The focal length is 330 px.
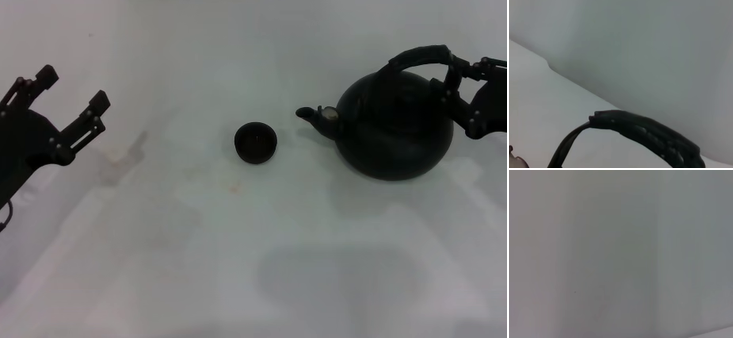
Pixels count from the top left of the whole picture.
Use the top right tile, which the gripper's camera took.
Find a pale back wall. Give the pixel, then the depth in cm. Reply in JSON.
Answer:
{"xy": [654, 17], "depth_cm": 50.0}

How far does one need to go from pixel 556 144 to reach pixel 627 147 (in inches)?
3.65

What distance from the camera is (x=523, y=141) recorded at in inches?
15.73

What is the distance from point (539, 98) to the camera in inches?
19.76

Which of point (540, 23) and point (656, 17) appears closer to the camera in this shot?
point (656, 17)

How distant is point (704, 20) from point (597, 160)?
0.238m

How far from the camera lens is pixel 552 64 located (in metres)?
0.650

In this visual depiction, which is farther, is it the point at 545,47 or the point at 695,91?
the point at 545,47

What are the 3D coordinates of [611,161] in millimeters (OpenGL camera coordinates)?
(-12, -93, -404)

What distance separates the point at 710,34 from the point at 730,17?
3.5cm

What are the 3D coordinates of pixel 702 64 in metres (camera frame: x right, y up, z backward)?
(0.116, 0.028, -0.471)

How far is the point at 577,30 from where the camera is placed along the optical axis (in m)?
0.598

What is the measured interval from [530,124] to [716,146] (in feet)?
0.866

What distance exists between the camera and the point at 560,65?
639 mm

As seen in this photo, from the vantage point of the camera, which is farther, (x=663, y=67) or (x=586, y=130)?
(x=663, y=67)

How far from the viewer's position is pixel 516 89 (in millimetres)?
510

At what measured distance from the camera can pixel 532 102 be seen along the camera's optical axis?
48.6cm

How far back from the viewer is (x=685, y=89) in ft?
1.622
